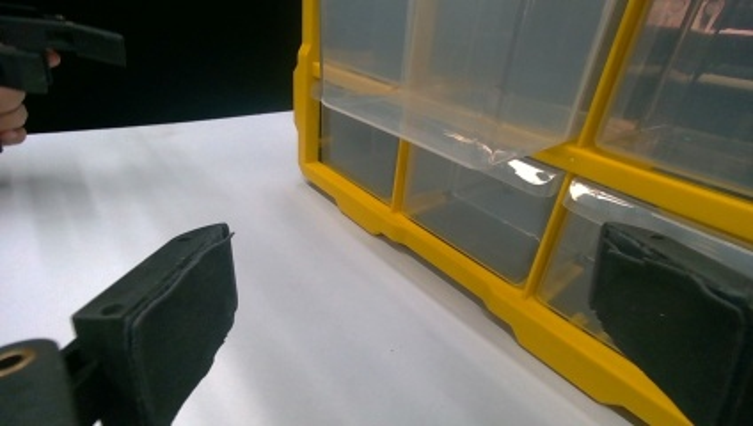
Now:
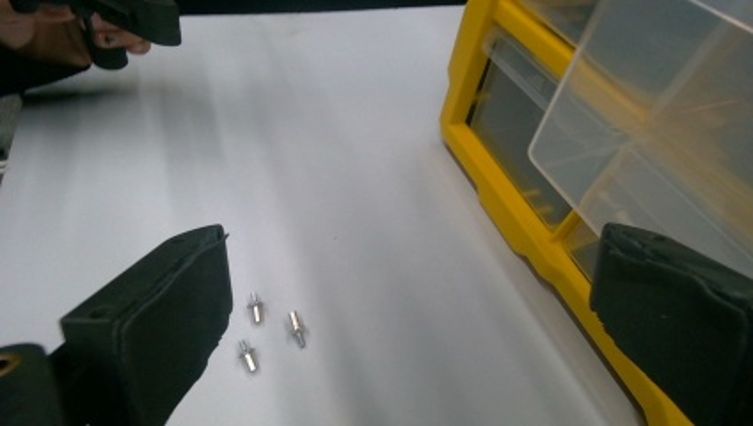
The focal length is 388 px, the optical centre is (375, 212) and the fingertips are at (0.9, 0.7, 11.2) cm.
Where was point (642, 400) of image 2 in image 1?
[482, 293]
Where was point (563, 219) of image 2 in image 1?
[396, 193]
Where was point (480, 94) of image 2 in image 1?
[323, 137]
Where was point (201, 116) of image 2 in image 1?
[79, 194]
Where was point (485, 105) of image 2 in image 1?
[330, 146]
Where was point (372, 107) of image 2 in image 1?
[243, 170]
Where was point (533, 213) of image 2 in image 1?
[376, 199]
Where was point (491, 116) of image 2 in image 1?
[336, 153]
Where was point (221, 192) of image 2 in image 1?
[101, 243]
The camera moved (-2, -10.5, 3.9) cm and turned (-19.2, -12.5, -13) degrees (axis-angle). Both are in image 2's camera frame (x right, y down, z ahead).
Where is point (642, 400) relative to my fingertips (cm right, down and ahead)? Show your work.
In image 1: (482, 293)
Lens distortion: small
Without the rotation = (482, 293) rotated by (19.2, 12.5, 13) degrees = (569, 197)
Disparity in y = 197 - 400 = -203 px
Pixels from centre = 197 - 212 = -15 px
Depth = (focal length * move down - pixels from centre * move ahead) / disparity = (388 * (-10.5) - (-15) * 3.9) / (-203) = (-4074 - (-58.5)) / (-203) = -4015.5 / (-203) = 19.8 cm
Right of the camera: about 13.8 cm
Down from the camera: about 9.7 cm
Offset = (right, down, depth) - fingertips = (13.8, 9.7, 19.8) - (0.9, 0.7, 11.2) = (12.9, 9.0, 8.6) cm
Between the fingers? no
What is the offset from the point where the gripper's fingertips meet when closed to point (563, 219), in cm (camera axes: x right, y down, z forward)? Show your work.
In image 1: (396, 193)
Lens distortion: small
Without the rotation = (396, 193) rotated by (19.2, 12.5, 13) degrees = (509, 69)
Disparity in y = 69 - 219 = -150 px
Pixels from centre = 69 - 212 = -143 px
Depth = (focal length * move down - pixels from centre * move ahead) / disparity = (388 * (-10.5) - (-143) * 3.9) / (-150) = (-4074 - (-557.7)) / (-150) = -3516.3 / (-150) = 23.4 cm
Right of the camera = (x - centre x) * depth / focal length = (563 - 375) * 23.4 / 388 = 11.3 cm
Down from the camera = (y - centre y) * depth / focal length = (219 - 212) * 23.4 / 388 = 0.4 cm
Offset = (right, down, depth) - fingertips = (11.3, 0.4, 23.4) - (0.9, 0.7, 11.2) = (10.4, -0.3, 12.2) cm
Between the fingers? no
